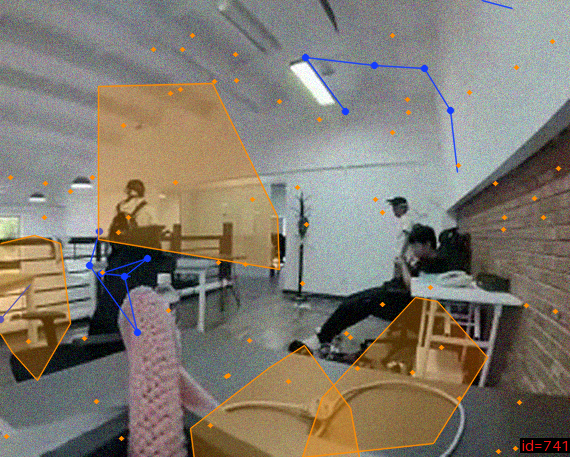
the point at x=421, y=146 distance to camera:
486 cm
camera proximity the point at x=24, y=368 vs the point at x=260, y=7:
The point at x=24, y=368
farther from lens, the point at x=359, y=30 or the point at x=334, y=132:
The point at x=334, y=132
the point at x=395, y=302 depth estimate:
283 cm
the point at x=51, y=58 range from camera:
293 cm
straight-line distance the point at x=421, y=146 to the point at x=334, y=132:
145 cm
